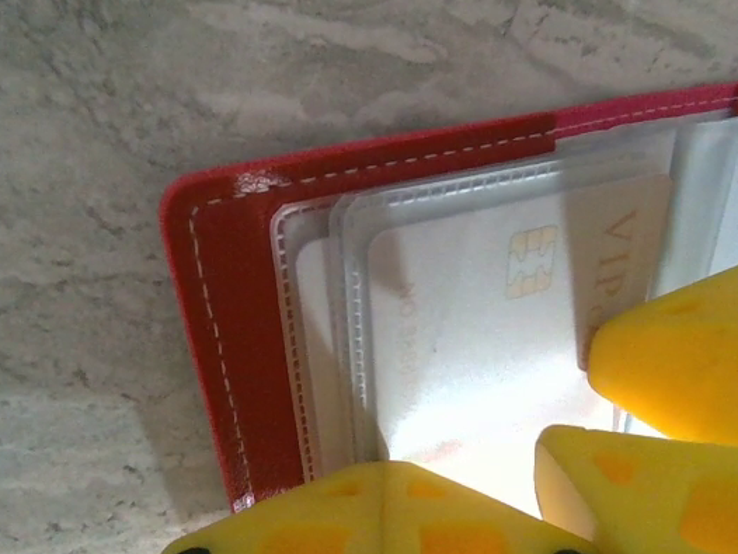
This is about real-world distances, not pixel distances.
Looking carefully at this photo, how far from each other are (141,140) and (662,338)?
0.083 m

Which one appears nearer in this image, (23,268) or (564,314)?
(23,268)

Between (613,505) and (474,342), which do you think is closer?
(613,505)

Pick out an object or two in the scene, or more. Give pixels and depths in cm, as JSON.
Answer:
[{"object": "marbled worktop", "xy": [126, 90], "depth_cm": 6.4}, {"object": "pale card", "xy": [465, 342], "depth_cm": 8.8}]

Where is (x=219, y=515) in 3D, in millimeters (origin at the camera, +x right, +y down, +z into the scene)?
(-26, 41, 94)

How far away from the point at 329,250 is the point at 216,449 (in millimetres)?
37

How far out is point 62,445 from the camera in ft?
0.256

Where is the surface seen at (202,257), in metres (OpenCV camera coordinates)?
(-0.022, -0.003, 0.072)

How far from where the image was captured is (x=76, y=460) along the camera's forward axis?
0.261ft

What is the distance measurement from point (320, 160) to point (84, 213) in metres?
0.030

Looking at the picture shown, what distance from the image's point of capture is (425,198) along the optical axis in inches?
3.06

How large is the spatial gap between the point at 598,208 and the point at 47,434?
90 millimetres

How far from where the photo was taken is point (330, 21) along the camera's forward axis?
70 millimetres

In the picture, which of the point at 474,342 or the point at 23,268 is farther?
the point at 474,342

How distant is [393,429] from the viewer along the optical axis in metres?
0.090

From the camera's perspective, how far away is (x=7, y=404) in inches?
2.86

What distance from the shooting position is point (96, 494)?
0.083 metres

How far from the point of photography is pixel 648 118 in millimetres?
93
